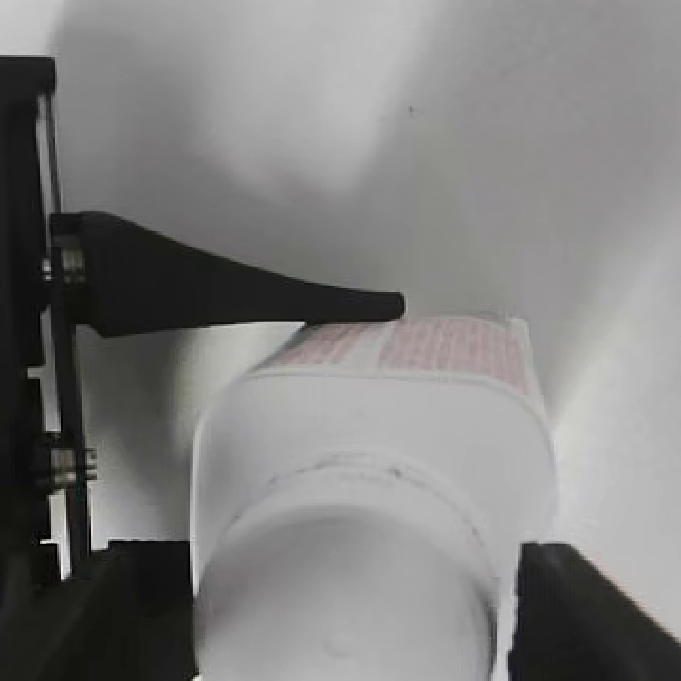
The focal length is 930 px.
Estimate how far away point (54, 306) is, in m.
0.18
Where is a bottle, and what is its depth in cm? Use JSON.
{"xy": [374, 482], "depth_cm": 12.1}
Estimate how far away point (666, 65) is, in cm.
20.3
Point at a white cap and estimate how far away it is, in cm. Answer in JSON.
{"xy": [344, 636], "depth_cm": 11.8}
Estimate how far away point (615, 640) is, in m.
0.09
